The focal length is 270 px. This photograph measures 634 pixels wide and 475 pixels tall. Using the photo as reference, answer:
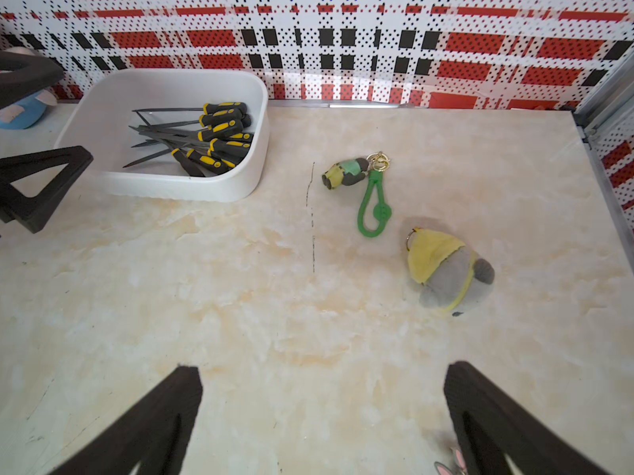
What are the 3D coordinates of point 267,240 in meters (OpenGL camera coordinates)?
(-0.061, -0.002, -0.328)

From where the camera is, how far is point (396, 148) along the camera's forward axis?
0.370m

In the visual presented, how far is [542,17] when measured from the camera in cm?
31.1

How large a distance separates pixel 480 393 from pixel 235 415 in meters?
0.250

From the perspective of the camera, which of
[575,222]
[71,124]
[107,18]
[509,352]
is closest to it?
[509,352]

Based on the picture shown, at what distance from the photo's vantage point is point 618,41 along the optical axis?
1.042 ft

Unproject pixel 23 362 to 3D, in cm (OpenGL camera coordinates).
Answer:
(-31.4, -12.5, -28.9)

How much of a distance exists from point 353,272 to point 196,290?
0.181m

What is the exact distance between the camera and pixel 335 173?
0.332 metres

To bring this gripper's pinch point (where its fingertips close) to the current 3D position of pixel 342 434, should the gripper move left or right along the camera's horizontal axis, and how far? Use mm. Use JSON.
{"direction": "right", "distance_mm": 23}

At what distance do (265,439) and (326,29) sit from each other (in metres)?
0.456

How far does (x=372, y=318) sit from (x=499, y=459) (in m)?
0.208

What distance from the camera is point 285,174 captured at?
365 millimetres

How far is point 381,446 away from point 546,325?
7.95 inches

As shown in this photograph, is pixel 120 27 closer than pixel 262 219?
No

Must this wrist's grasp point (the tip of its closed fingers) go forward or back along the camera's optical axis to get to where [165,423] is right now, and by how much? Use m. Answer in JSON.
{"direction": "back", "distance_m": 0.017}

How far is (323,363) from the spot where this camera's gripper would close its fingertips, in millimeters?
189

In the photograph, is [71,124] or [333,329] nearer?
[333,329]

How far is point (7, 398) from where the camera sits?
27.6cm

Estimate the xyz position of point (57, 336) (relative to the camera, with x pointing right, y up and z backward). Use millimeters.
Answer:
(-286, -102, -297)

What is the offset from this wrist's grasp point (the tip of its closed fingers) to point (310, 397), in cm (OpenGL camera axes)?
(-0.8, -9.5, -16.4)

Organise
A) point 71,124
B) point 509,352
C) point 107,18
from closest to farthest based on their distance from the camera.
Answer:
point 509,352 < point 71,124 < point 107,18

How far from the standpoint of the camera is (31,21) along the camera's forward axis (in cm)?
37.8

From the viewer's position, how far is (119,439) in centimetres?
6.3

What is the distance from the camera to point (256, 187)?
0.360 meters

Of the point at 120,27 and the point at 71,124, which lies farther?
the point at 120,27

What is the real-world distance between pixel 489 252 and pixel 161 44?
20.69 inches
